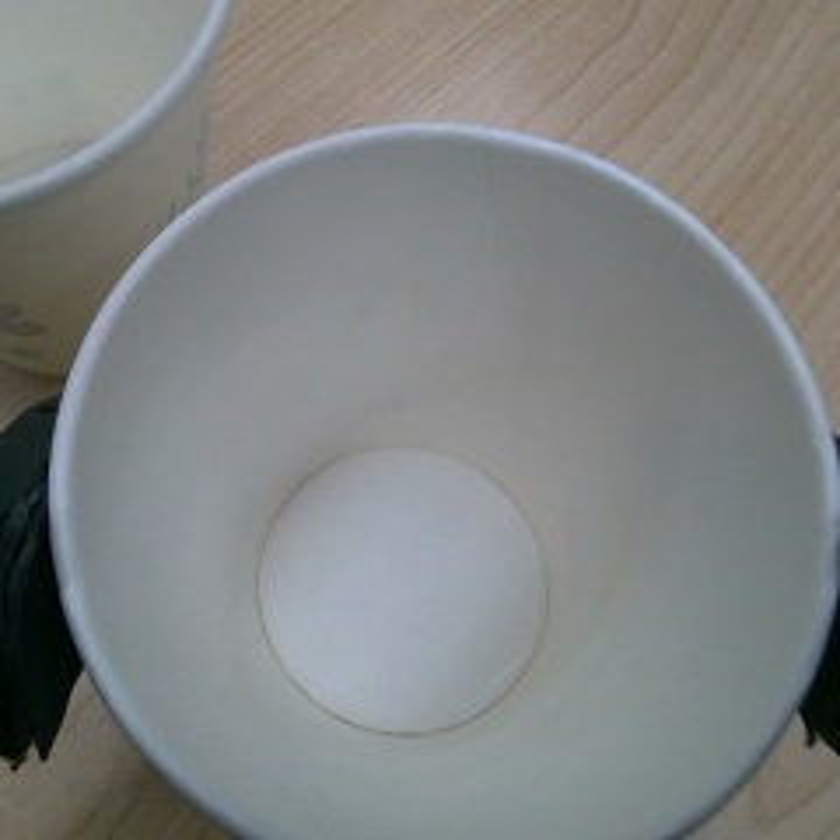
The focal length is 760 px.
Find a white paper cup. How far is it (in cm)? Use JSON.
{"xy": [404, 526], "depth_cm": 13.6}
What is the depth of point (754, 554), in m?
0.07
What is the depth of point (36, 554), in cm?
7.1
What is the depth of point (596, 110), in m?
0.18
